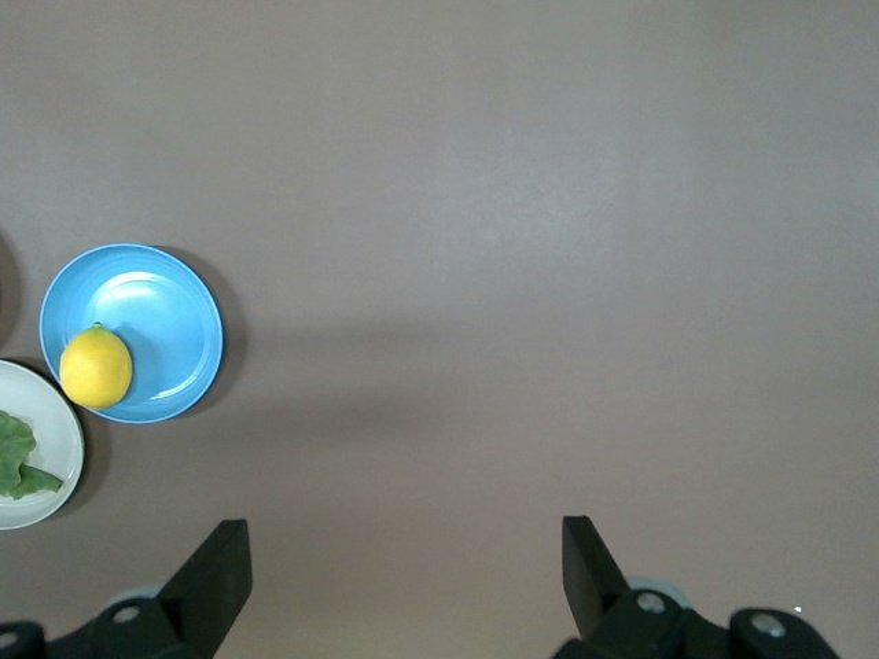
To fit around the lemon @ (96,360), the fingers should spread three inches.
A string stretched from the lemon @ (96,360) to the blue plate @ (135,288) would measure four inches.
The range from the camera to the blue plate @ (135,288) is twenty-three inches.
